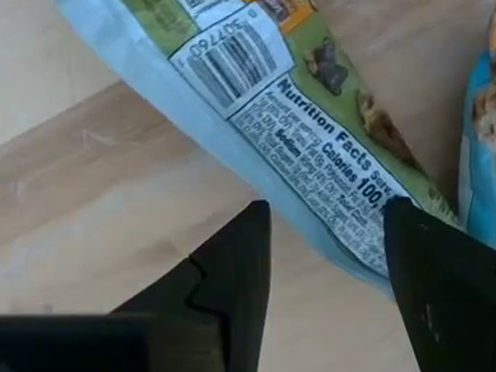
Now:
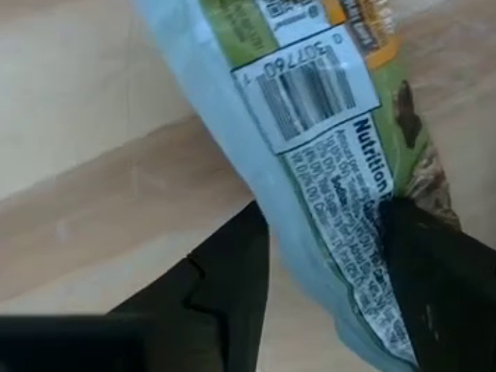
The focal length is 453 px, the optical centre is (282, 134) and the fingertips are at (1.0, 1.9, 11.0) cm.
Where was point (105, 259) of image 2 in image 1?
[64, 214]
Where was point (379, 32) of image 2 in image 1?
[288, 1]
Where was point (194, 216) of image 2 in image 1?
[145, 166]
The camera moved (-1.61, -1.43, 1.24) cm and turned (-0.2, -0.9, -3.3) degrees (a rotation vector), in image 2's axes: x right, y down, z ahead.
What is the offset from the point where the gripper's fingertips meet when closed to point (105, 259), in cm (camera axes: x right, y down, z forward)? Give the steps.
Match in image 1: (64, 214)
Lens distortion: small
Corrected for the turn = (64, 214) rotated by (0.2, 0.9, 3.3) degrees = (69, 199)
Disparity in y = 199 - 259 = -60 px
Pixels from centre = 199 - 134 = 65 px
Depth = (focal length × move down - pixels from centre × move ahead) / disparity = (453 × (-1.43) - 65 × 1.24) / (-60) = (-647.79 - 80.6) / (-60) = -728.39 / (-60) = 12.1 cm
Right of the camera = (x - centre x) × depth / focal length = (105 - 282) × 12.1 / 453 = -4.7 cm
Down from the camera = (y - centre y) × depth / focal length = (259 - 134) × 12.1 / 453 = 3.3 cm
From the fingertips = (right, down, depth) - fingertips = (-4.7, 3.3, 12.1) - (1.0, 1.9, 11.0) = (-5.7, 1.4, 1.1) cm
Between the fingers? no
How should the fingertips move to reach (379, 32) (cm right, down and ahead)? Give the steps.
Match in image 1: (288, 1)
Lens distortion: small
Corrected for the turn = (288, 1) rotated by (0.2, 0.9, 3.3) degrees = (303, 0)
Disparity in x = 303 - 379 = -76 px
Pixels from centre = 303 - 282 = 21 px
Depth = (focal length × move right - pixels from centre × move ahead) / disparity = (453 × (-1.61) - 21 × 1.24) / (-76) = (-729.33 - 26.04) / (-76) = -755.37 / (-76) = 9.9 cm
Right of the camera = (x - centre x) × depth / focal length = (379 - 282) × 9.9 / 453 = 2.1 cm
Down from the camera = (y - centre y) × depth / focal length = (32 - 134) × 9.9 / 453 = -2.2 cm
From the fingertips = (right, down, depth) - fingertips = (2.1, -2.2, 9.9) - (1.0, 1.9, 11.0) = (1.1, -4.1, -1.1) cm
Between the fingers? no
